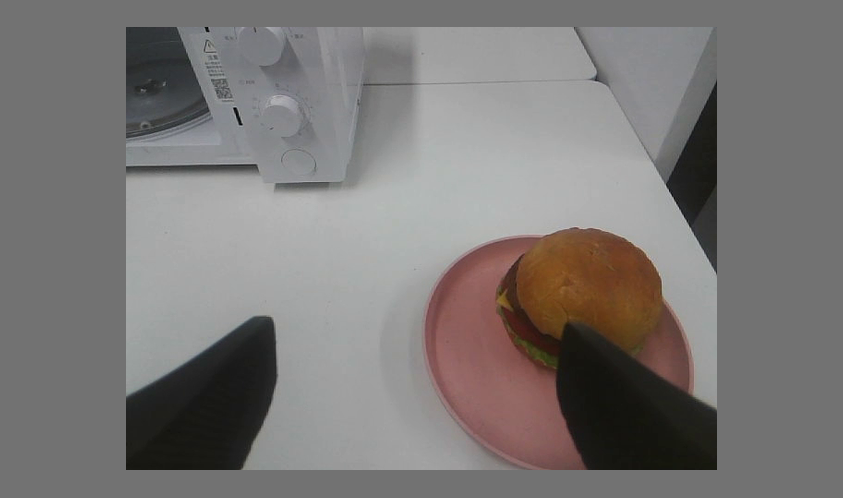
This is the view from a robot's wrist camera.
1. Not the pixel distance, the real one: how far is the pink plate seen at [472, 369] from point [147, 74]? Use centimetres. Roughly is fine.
57 cm
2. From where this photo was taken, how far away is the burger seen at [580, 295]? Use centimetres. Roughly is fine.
32 cm
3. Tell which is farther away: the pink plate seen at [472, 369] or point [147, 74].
point [147, 74]
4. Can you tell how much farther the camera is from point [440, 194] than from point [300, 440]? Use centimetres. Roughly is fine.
18 cm
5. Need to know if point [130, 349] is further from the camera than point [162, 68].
no
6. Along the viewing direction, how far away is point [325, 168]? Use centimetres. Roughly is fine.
51 cm
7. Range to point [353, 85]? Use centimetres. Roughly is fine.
58 cm
